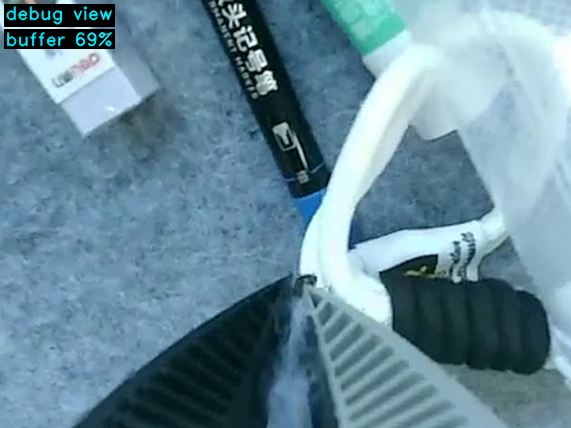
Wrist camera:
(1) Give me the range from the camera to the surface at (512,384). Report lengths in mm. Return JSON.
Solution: {"value_mm": 164}
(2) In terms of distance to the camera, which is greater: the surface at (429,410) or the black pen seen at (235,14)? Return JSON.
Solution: {"value": "black pen seen at (235,14)"}
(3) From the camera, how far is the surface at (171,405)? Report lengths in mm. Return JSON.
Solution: {"value_mm": 97}
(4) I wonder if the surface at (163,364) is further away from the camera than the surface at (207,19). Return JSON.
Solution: {"value": false}
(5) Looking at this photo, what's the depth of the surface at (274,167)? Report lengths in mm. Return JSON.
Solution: {"value_mm": 149}
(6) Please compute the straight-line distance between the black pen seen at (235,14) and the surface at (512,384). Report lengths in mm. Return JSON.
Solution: {"value_mm": 114}
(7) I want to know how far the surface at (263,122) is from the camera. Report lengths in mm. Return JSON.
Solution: {"value_mm": 138}
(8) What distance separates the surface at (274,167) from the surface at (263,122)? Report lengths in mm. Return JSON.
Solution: {"value_mm": 14}
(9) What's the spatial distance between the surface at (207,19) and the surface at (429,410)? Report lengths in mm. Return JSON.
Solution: {"value_mm": 92}
